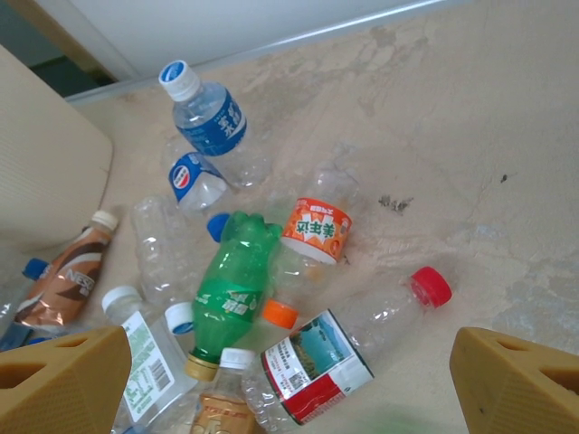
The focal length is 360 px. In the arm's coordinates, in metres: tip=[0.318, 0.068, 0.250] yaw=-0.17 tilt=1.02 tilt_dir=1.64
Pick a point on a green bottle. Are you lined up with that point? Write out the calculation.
Green bottle: at (231, 289)
Where the gripper would land if lowered vertically: (399, 388)
Offset right in the picture ≈ -0.130 m
Offset up in the picture ≈ 0.081 m
Picture right, in the arm's axes = (cos(yaw), sin(yaw)) = (cos(-0.17), sin(-0.17)) = (0.986, -0.169)
Picture up, in the arm's axes = (-sin(yaw), cos(yaw)) = (0.169, 0.986)
Move = offset right × picture right + offset up × picture up = -0.130 × (0.986, -0.169) + 0.081 × (0.169, 0.986) = (-0.114, 0.102) m
Goal = tip + move = (0.318, 0.068) + (-0.114, 0.102) = (0.204, 0.170) m
Distance to move = √((-0.114)² + 0.102²) = 0.153 m
Lined up (within 0.02 m)? 0.153 ≥ 0.02, so no
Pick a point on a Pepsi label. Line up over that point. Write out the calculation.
Pepsi label: at (193, 177)
Where the gripper would land if lowered vertically: (399, 388)
Offset right in the picture ≈ -0.193 m
Offset up in the picture ≈ 0.221 m
Picture right, in the arm's axes = (cos(yaw), sin(yaw)) = (cos(-0.17), sin(-0.17)) = (0.986, -0.169)
Picture up, in the arm's axes = (-sin(yaw), cos(yaw)) = (0.169, 0.986)
Move = offset right × picture right + offset up × picture up = -0.193 × (0.986, -0.169) + 0.221 × (0.169, 0.986) = (-0.153, 0.251) m
Goal = tip + move = (0.318, 0.068) + (-0.153, 0.251) = (0.165, 0.319) m
Distance to move = √((-0.153)² + 0.251²) = 0.294 m
Lined up before moving (within 0.02 m)? 0.294 ≥ 0.02, so no
